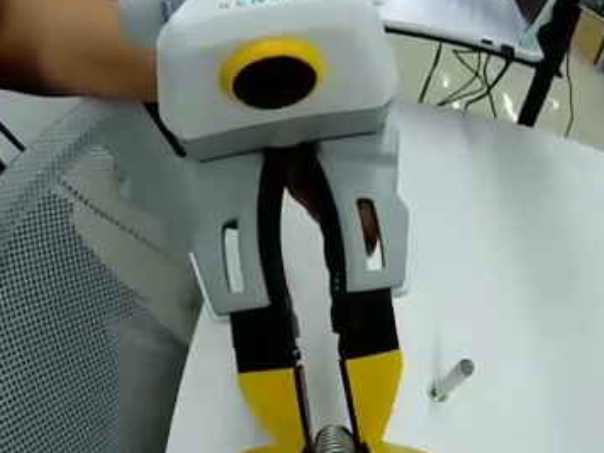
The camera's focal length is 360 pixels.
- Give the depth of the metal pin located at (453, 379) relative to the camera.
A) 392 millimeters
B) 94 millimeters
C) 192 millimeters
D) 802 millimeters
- C) 192 millimeters
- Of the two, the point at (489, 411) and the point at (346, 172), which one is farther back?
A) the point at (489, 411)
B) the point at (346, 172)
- A) the point at (489, 411)
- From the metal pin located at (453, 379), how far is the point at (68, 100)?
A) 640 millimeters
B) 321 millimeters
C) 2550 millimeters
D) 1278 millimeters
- B) 321 millimeters
